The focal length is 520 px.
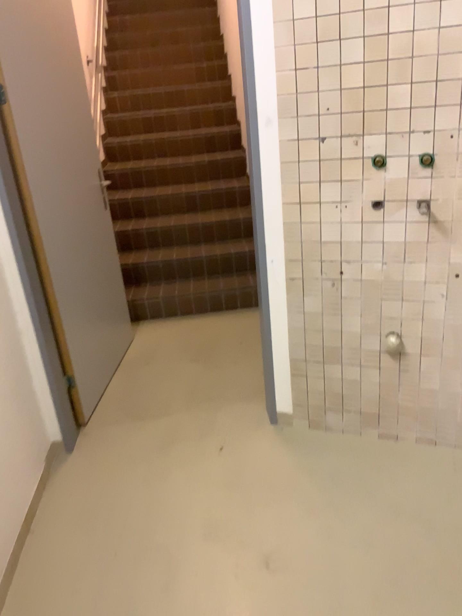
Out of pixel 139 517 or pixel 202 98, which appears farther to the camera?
pixel 202 98

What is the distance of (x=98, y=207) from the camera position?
2.91 metres

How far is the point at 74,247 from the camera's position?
2490mm

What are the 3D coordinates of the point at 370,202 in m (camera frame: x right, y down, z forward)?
(0.49, -0.35, 1.81)

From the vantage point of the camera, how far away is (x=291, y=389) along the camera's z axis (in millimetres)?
2234

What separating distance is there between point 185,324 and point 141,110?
2.27 metres

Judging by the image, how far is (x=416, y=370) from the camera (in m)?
1.99

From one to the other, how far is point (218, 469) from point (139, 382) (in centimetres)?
88

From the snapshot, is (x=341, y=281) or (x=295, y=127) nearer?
(x=295, y=127)

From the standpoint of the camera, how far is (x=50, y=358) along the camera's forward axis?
2.13 metres

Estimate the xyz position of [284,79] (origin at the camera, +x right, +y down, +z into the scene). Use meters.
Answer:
(0.18, -0.76, 1.76)

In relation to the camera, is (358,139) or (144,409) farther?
(144,409)

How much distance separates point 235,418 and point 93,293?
998 mm

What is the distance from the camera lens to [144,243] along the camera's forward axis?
394 cm

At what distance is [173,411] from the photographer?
2557 mm

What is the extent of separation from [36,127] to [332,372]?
1.60m

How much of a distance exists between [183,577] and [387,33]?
183 centimetres

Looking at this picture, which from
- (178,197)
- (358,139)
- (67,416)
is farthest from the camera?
(178,197)

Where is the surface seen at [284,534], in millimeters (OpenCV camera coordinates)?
(188, 810, 1793)

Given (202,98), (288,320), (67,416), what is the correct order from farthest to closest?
(202,98)
(67,416)
(288,320)

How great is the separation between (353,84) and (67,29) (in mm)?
1624

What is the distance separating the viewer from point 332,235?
1.90m

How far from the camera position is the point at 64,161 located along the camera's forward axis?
243cm
